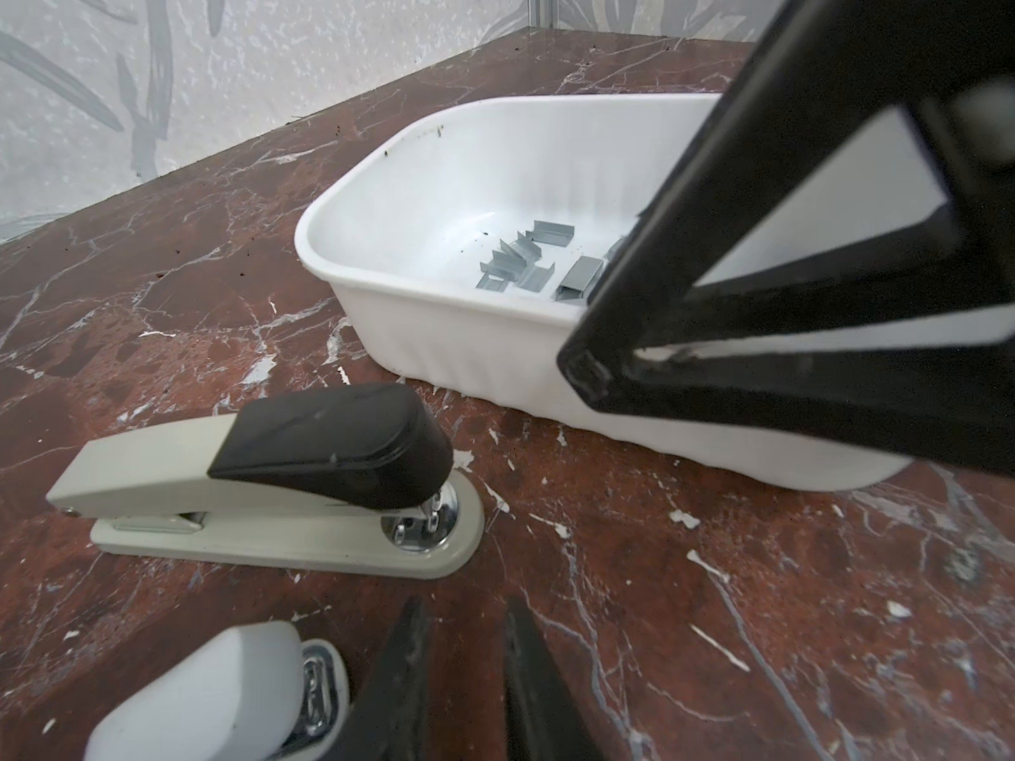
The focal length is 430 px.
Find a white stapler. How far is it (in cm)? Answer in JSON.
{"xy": [316, 480], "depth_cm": 11.5}
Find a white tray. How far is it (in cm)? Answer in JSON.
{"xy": [495, 164], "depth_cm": 26.9}
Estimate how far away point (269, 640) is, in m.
0.108
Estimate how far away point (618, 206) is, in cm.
24.8
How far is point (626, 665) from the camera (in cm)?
12.0
